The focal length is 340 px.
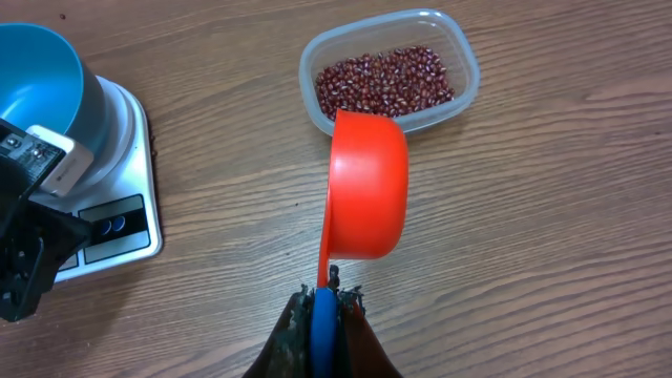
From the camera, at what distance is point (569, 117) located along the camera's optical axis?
369 millimetres

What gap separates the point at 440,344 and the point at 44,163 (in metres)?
0.344

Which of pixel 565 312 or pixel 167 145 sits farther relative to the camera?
pixel 167 145

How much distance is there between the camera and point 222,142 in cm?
38.2

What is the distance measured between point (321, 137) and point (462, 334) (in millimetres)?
240

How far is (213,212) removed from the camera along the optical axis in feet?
1.173

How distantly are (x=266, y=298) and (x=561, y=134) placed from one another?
1.152 feet

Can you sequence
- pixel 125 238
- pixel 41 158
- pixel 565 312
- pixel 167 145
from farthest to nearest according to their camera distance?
pixel 167 145 > pixel 125 238 > pixel 565 312 > pixel 41 158

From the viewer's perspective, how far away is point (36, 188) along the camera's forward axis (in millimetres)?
231

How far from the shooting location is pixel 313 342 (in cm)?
6.5

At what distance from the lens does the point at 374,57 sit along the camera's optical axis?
358 mm

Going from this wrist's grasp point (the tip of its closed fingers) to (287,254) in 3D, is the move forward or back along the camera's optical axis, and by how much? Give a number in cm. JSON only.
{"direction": "forward", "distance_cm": 24.5}

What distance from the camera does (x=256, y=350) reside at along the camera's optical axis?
314mm

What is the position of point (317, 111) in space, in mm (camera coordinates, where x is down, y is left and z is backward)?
(-67, 14, -303)

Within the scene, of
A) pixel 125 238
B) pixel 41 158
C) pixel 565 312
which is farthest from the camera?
pixel 125 238

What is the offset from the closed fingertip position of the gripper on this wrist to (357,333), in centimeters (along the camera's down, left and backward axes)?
(-0.5, -0.5, 2.6)

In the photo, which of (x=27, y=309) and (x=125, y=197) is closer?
(x=27, y=309)

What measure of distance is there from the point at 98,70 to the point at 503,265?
1.695ft

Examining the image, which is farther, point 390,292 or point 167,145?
point 167,145

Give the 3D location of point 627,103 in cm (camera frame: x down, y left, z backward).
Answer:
(-9.2, -32.2, -37.0)

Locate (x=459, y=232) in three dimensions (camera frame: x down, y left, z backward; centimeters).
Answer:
(4.5, -12.5, -33.7)

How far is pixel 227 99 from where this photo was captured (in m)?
0.399

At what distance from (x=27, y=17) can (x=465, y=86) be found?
1.868 ft

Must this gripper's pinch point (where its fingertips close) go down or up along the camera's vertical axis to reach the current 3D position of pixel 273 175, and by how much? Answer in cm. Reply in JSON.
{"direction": "up", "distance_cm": 4.7}

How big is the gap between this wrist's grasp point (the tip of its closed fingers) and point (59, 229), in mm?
257

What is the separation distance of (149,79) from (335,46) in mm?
239

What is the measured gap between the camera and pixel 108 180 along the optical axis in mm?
349
